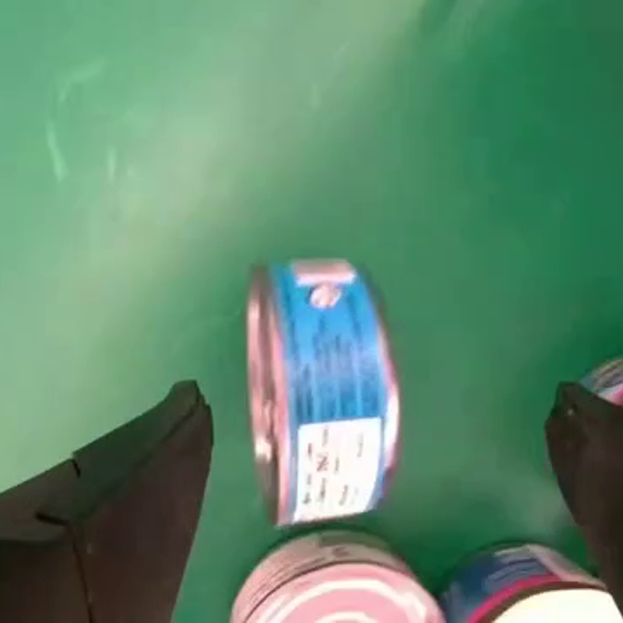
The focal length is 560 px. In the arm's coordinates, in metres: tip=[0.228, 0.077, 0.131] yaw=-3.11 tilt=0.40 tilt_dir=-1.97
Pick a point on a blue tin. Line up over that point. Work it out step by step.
Blue tin: pixel (322, 390)
Going straight down, the gripper lands at: (341, 392)
Error right in the picture ≈ -0.005 m
Error up in the picture ≈ 0.000 m
Picture right, in the arm's axes = (cos(yaw), sin(yaw)) = (cos(-3.11), sin(-3.11)) = (-1.000, -0.032)
Picture up, in the arm's axes = (-sin(yaw), cos(yaw)) = (0.032, -1.000)
Move = error right × picture right + error up × picture up = -0.005 × (-1.000, -0.032) + 0.000 × (0.032, -1.000) = (0.005, 0.000) m
New position = tip + move = (0.228, 0.077) + (0.005, 0.000) = (0.233, 0.077) m
Length of the move = √(0.005² + 0.000²) = 0.005 m
Lined up already (within 0.02 m)? 0.005 < 0.02, so yes
